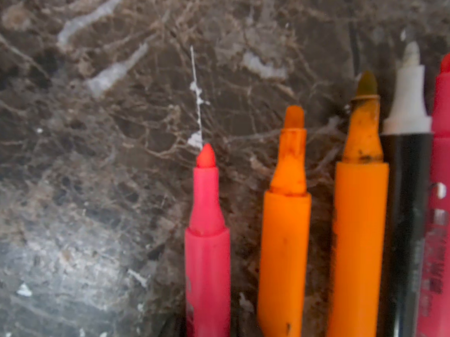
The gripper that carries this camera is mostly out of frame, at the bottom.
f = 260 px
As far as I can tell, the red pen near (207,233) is 8 cm from the camera.
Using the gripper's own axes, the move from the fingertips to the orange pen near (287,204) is 2 cm to the right, 5 cm up and 1 cm forward.
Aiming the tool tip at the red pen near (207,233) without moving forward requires 0 cm to the left and 4 cm up.
